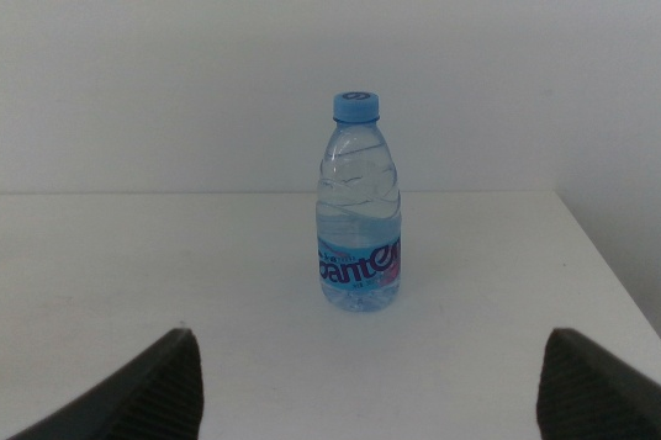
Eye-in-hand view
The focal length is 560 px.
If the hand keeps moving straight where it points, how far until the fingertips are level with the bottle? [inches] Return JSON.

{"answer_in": 11.1}

